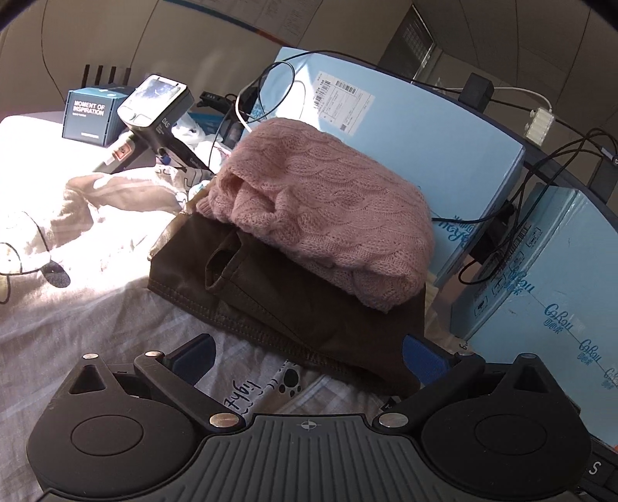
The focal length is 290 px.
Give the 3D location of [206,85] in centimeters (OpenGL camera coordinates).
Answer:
(-68.9, 120.3, -155.3)

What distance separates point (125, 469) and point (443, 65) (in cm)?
460.9

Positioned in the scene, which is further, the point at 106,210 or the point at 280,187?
the point at 106,210

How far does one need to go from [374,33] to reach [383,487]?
3.214 metres

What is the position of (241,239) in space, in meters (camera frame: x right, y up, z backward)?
(-0.052, 0.020, -0.214)

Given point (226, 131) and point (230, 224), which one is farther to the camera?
point (226, 131)

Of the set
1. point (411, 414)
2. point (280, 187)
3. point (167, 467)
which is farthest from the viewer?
point (280, 187)

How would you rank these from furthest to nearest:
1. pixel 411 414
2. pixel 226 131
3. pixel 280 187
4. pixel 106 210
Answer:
pixel 226 131 → pixel 106 210 → pixel 280 187 → pixel 411 414

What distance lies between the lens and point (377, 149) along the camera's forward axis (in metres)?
0.370

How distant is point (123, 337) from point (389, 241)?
0.650 feet

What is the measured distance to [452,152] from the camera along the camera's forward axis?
0.303 metres

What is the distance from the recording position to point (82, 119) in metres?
0.343

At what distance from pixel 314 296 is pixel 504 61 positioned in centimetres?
381.3

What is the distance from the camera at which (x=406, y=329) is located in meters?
0.239

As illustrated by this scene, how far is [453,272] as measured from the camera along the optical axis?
0.362 metres

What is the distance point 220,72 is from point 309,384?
203.2 centimetres

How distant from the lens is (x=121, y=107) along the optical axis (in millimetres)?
270

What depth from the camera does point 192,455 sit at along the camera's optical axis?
0.155 ft

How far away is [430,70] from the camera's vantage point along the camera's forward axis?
3.147m

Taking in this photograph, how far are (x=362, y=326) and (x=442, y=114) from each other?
283 millimetres

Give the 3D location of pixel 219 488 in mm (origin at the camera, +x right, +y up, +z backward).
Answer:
(-16, -40, -39)

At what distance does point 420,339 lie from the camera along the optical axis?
123 mm

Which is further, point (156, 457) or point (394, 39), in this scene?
point (394, 39)
